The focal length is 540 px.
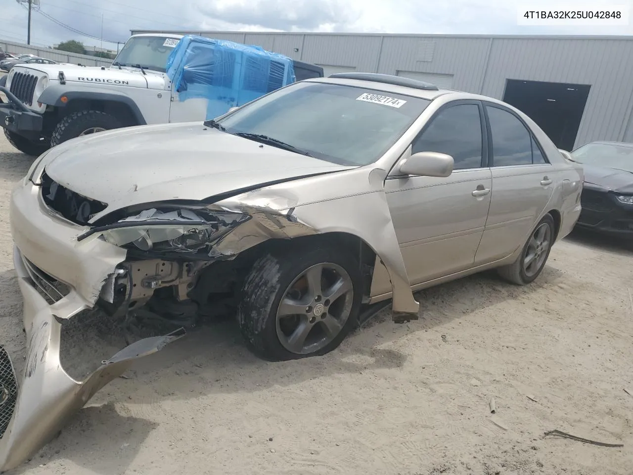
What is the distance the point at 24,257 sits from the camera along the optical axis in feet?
9.58

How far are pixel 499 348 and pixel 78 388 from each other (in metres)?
2.75

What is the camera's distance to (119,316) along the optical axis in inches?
99.3

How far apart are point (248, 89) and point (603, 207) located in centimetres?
547

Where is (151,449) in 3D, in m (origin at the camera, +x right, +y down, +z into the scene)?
(-0.70, 0.90, 2.29)

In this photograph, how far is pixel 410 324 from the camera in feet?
12.9

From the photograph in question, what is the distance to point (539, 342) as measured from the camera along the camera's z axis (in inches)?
156

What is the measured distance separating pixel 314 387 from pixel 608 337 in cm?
267

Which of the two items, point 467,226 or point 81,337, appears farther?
point 467,226

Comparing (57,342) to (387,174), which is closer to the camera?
(57,342)

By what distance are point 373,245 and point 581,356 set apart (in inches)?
76.4

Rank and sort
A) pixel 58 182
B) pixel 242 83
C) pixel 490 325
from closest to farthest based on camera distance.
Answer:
pixel 58 182
pixel 490 325
pixel 242 83

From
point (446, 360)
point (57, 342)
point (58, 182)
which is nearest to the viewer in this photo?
point (57, 342)

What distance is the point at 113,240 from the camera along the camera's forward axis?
7.80 ft

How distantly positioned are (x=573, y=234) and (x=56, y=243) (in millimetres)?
7688

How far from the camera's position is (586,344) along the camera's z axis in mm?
4047

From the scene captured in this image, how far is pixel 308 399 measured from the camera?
279cm

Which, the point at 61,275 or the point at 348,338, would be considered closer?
the point at 61,275

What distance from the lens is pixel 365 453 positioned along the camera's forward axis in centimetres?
246

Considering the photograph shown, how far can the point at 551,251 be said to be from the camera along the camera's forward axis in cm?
678

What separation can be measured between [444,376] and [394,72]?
2047 centimetres

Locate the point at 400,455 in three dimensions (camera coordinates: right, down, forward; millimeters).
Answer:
(391, 1011, 2502)

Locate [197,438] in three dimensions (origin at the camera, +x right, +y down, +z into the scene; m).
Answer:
(-0.53, 0.89, 2.39)
